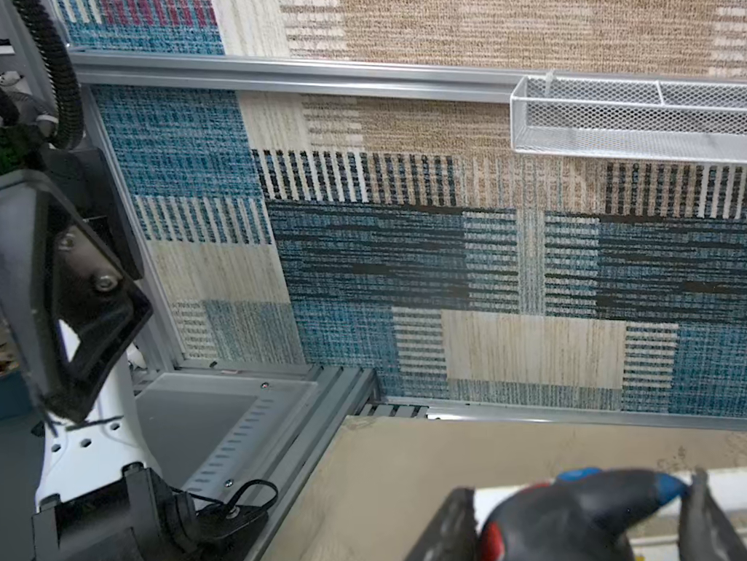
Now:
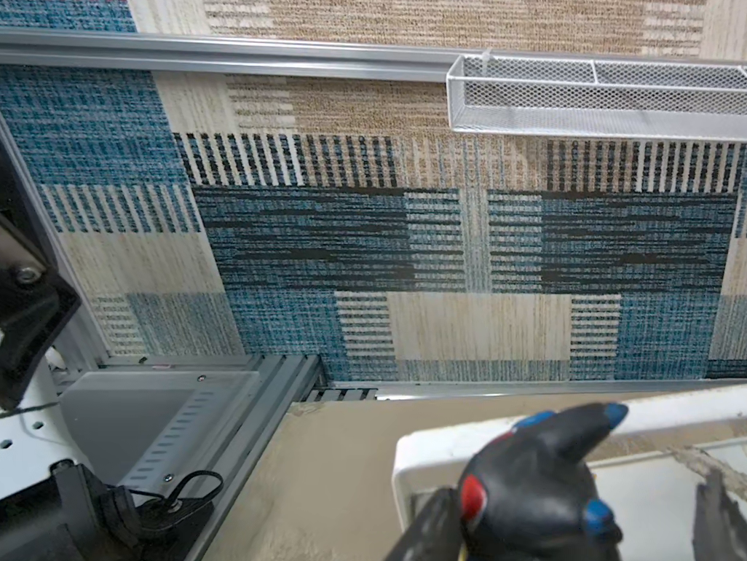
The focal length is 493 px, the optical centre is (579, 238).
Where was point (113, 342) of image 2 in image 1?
[188, 346]
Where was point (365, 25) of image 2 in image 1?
[432, 47]
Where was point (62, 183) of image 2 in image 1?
[153, 194]
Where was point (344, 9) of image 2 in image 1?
[413, 32]
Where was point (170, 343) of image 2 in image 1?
[238, 349]
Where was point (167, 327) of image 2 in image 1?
[236, 334]
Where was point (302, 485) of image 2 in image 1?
[352, 502]
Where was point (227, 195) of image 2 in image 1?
[297, 210]
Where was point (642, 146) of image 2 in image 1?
[706, 170]
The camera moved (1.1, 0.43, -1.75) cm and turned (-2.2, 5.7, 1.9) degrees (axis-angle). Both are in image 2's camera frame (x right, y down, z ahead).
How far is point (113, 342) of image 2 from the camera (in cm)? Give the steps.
Match in image 1: (188, 346)
Lens distortion: small
Without the rotation = (188, 346) rotated by (2.2, -5.7, -1.9) degrees = (109, 350)
Disparity in y = 350 − 342 = 8 px, too small to triangulate
Depth ≈ 68.8 cm
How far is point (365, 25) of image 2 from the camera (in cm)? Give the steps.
Match in image 1: (432, 47)
Lens distortion: small, but non-square pixels can throw off triangulation
Depth ≈ 52.5 cm
